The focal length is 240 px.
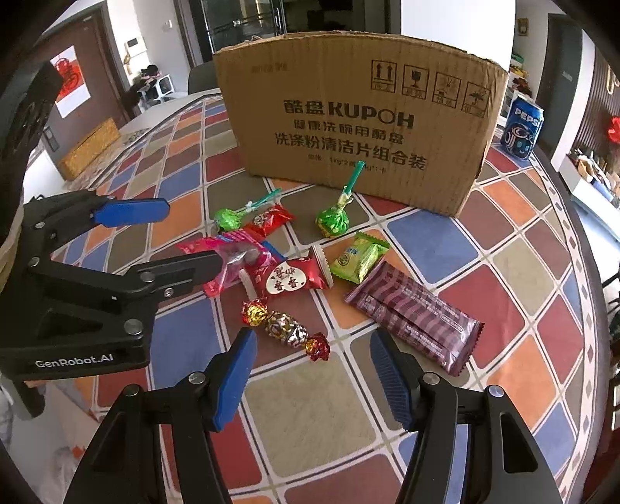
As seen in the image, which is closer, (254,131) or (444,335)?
(444,335)

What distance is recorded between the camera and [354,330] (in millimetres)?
155

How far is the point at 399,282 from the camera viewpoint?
0.162 m

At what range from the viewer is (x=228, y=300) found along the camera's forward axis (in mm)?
175

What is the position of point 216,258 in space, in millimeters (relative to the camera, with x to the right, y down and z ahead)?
(-51, -5, 119)

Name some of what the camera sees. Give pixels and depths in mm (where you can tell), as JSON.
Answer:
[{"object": "purple bar", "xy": [414, 314], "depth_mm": 146}, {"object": "green sachet", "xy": [358, 257], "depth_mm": 166}, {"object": "yellow box", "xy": [89, 151]}, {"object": "red heart candy", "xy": [291, 277], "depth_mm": 159}, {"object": "open cardboard box", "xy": [360, 124], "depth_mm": 157}, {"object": "blue soda can", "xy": [520, 128]}]

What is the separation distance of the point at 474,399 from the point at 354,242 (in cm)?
13.7

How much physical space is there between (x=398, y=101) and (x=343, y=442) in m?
0.223

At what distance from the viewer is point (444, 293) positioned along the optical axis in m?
0.162

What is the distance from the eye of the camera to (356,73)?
120 mm

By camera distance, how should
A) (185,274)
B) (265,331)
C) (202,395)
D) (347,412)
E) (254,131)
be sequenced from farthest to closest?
(254,131)
(265,331)
(347,412)
(185,274)
(202,395)

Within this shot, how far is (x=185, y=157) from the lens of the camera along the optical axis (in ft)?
1.048

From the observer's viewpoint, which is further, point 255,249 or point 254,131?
point 254,131

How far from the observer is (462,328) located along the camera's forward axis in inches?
5.41

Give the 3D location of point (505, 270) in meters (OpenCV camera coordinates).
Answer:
(0.173, 0.003, 0.165)

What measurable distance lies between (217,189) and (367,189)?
168mm

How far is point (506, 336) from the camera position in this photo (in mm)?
135

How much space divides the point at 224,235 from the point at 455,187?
19.1cm
